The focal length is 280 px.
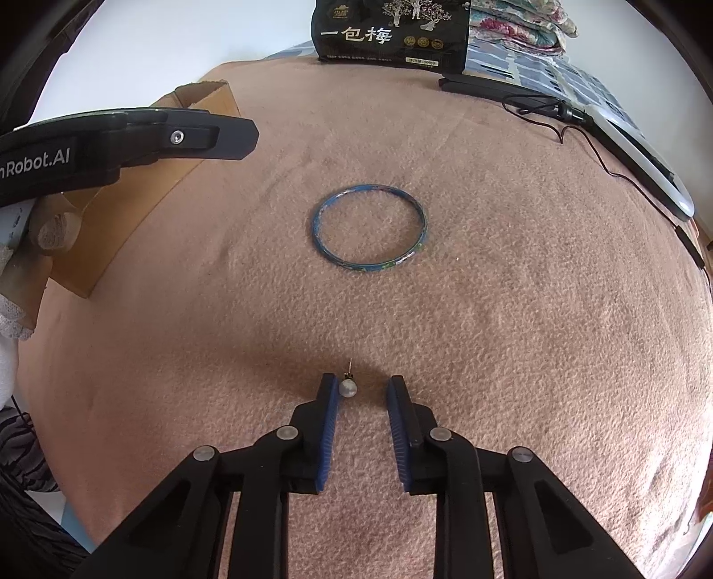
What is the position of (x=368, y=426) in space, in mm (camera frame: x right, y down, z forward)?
(5, 54, 118)

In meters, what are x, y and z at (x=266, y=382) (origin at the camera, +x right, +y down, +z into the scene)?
(-0.046, 0.037, 0.129)

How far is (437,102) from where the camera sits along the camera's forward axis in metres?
0.230

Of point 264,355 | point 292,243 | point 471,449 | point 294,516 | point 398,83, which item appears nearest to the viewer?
point 471,449

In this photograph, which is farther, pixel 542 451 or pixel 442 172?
pixel 442 172

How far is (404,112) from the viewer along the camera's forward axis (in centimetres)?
22.1

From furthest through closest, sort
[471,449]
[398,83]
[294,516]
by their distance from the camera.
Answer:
[398,83] → [294,516] → [471,449]

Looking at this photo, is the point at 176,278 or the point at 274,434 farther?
the point at 176,278

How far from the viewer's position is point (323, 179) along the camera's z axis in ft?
0.601

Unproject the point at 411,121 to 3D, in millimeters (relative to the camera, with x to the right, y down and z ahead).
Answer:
(50, -177, 212)

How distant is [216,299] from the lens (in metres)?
0.150

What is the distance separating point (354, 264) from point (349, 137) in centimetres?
13.6

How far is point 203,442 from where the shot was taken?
0.118 metres

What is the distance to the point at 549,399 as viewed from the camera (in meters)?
0.111

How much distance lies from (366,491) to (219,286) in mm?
141

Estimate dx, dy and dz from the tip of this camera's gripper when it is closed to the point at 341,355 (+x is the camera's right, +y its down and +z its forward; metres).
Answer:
(-0.009, -0.014, 0.003)

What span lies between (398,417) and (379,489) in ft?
0.154

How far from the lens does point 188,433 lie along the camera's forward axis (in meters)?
0.120

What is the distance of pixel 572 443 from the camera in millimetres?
100

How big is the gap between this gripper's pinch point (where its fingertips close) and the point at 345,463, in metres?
0.039

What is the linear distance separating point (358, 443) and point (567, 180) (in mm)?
267

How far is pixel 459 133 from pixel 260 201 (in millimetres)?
184

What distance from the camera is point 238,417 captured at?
123mm

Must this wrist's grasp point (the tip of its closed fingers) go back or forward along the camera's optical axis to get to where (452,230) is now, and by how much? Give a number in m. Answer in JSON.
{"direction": "forward", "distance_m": 0.027}

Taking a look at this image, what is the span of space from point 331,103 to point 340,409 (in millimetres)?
299

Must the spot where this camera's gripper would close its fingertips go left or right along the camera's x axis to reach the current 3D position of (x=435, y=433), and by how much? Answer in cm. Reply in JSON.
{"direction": "right", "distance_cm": 2.3}

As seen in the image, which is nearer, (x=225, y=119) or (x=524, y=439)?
(x=225, y=119)
